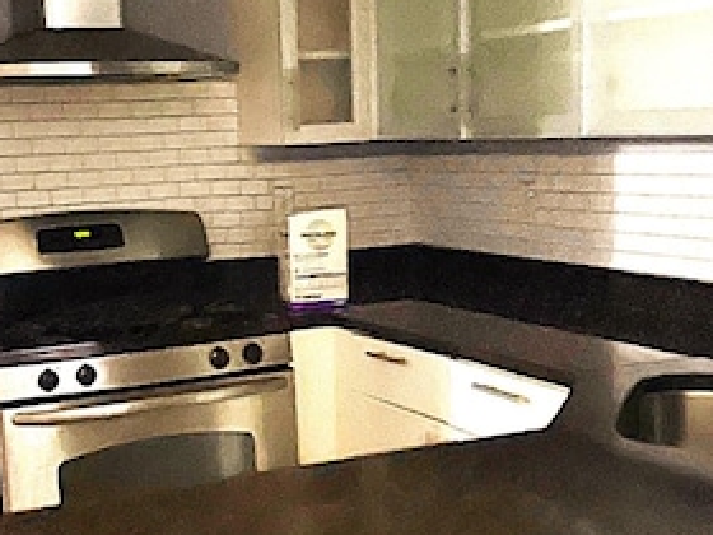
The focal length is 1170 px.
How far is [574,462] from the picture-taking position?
1.65 metres

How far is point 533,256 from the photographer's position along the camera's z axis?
3452 mm

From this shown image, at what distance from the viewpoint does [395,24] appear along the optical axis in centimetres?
343

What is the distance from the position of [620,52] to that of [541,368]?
74 centimetres

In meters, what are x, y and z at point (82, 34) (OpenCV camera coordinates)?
(-0.75, -0.64, 3.14)

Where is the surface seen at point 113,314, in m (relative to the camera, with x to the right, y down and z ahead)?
(-0.68, 0.13, 3.22)

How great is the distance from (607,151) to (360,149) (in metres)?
1.01

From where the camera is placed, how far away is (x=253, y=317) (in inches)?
125

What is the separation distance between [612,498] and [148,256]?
2.26 metres

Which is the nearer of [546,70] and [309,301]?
[546,70]

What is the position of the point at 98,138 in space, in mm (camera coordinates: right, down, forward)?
(-781, -388, 3473)

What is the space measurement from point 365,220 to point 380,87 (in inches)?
22.0

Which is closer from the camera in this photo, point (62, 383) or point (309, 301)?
point (62, 383)

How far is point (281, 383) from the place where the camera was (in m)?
3.15

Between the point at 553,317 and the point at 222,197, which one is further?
the point at 222,197

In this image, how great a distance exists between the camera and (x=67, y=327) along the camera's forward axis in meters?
3.03

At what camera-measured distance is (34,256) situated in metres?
3.34

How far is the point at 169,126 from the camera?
3.57 metres

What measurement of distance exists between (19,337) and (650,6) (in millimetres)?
1711

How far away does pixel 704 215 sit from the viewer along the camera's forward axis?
2.81 meters

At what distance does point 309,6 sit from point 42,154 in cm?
91
